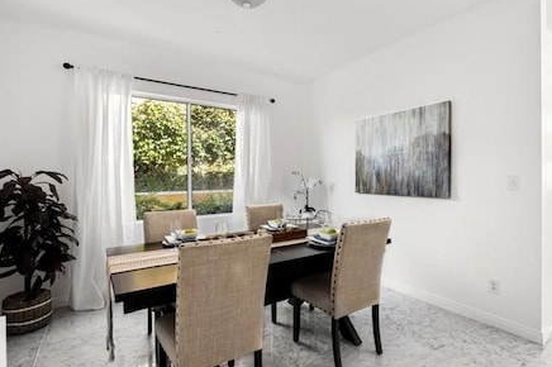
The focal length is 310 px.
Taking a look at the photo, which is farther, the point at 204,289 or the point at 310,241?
the point at 310,241

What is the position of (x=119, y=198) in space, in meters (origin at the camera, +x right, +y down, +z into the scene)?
(-1.54, 0.15, 3.34)

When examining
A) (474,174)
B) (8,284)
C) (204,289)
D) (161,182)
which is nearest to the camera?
(204,289)

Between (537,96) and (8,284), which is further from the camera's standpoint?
(8,284)

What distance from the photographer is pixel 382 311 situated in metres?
2.76

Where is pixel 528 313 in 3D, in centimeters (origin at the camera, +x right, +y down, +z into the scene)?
(193, 99, 211)

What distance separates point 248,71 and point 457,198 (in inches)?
120

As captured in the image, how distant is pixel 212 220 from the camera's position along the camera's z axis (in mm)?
3953

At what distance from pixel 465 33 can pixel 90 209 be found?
12.6 ft

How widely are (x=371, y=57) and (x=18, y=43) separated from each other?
350 centimetres

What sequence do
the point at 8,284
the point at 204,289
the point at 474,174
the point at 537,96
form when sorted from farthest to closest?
the point at 8,284 → the point at 474,174 → the point at 537,96 → the point at 204,289

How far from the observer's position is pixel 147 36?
130 inches

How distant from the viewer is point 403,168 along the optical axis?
311 centimetres

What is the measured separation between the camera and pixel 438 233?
2795 millimetres

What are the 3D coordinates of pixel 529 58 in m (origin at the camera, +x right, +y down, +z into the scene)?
(1.89, -0.93, 2.05)

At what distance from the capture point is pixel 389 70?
3.28 metres

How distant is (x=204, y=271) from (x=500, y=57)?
8.74 ft

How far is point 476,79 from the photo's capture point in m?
2.42

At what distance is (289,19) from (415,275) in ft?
9.14

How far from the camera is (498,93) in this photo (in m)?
2.27

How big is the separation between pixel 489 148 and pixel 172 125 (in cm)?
338

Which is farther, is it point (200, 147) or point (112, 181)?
point (200, 147)

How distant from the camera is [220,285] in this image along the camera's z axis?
1.49 metres
